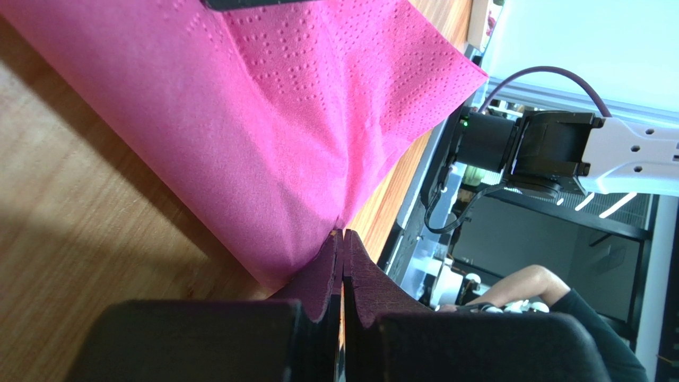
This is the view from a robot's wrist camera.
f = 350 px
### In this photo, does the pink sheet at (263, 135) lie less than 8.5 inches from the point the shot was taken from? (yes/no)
yes

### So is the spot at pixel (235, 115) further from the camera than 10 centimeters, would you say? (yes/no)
no

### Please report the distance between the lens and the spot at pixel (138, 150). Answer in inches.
2.4 inches

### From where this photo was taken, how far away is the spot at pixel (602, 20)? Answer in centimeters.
53.4 centimeters

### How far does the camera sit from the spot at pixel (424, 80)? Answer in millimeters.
128 millimeters

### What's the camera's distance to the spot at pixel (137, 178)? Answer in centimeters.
6.3 centimeters

